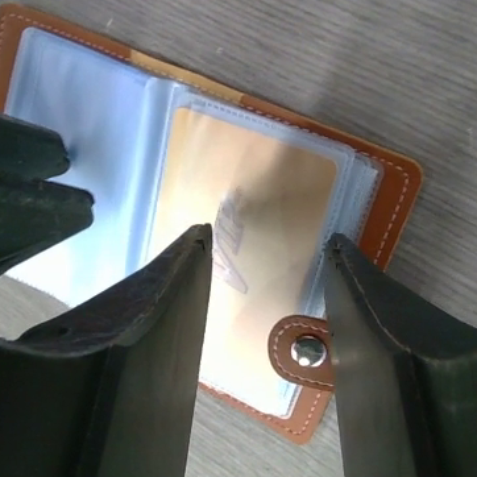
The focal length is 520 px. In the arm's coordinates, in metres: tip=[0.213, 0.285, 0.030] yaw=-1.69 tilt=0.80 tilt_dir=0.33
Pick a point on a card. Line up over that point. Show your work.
Card: pixel (253, 194)
Spot straight below the gripper: (277, 234)
Error right in the image ~ -0.008 m
Error up in the image ~ 0.012 m
Image right, in the arm's axes = (cos(yaw), sin(yaw)) = (cos(-1.69), sin(-1.69)) = (-0.119, -0.993)
Image up, in the arm's axes = (-sin(yaw), cos(yaw)) = (0.993, -0.119)
Move = error right * image right + error up * image up = -0.008 * (-0.119, -0.993) + 0.012 * (0.993, -0.119) = (0.013, 0.007) m
Goal = tip + move = (0.213, 0.285) + (0.013, 0.007) = (0.226, 0.292) m
Distance to move = sqrt(0.013**2 + 0.007**2) = 0.015 m
Lined up already (within 0.02 m)? 0.015 < 0.02, so yes
